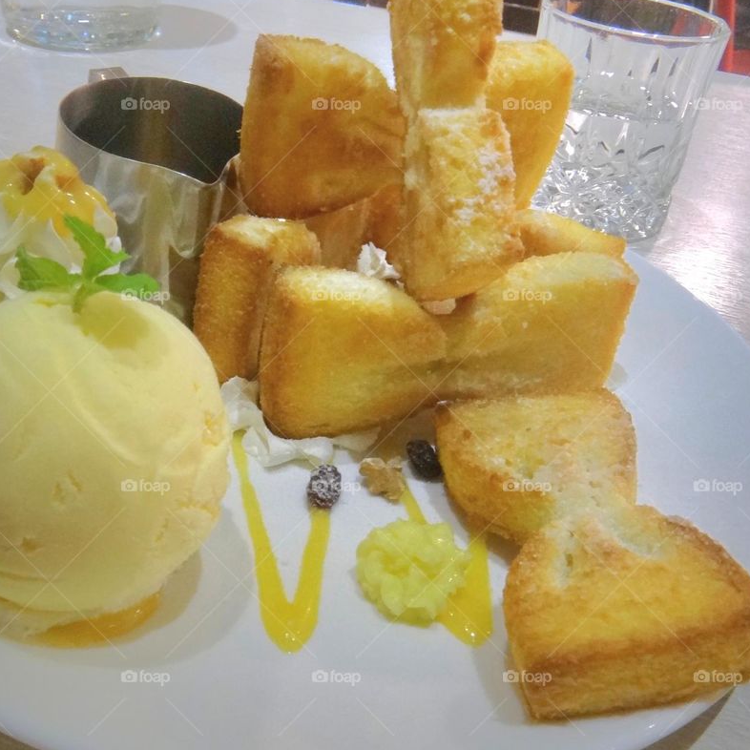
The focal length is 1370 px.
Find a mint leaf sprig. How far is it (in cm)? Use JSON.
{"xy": [89, 269], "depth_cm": 27.4}
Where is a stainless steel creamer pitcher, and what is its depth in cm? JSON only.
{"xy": [156, 169], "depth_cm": 35.3}
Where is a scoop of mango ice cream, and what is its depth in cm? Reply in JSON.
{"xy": [70, 450], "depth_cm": 26.9}
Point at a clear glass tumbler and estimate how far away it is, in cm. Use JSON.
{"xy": [625, 105], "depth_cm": 45.0}
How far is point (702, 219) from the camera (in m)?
0.477
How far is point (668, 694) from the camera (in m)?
0.269
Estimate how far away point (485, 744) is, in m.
0.260
